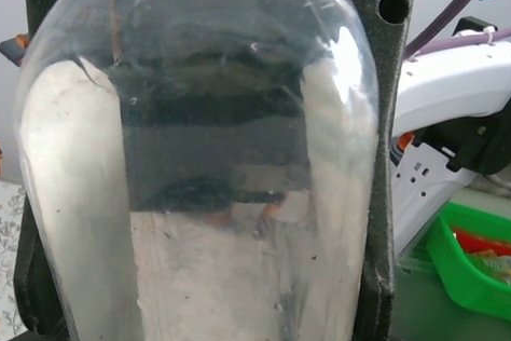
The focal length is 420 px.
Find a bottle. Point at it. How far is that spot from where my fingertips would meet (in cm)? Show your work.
Where the fingertips would meet: pixel (210, 285), depth ≈ 14.9 cm
Bottle: pixel (197, 109), depth ≈ 6.9 cm
Forward = object depth - fingertip depth = 6.9 - 14.9 = -8.0 cm
Right of the fingertips ≈ -0.3 cm
Down from the fingertips ≈ -3.9 cm
Distance = √(forward² + right² + down²) = √((-8.0)² + (-0.3)² + (-3.9)²) = 8.9 cm
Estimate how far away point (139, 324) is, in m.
0.08
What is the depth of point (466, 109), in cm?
35.2
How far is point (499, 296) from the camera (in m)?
0.78
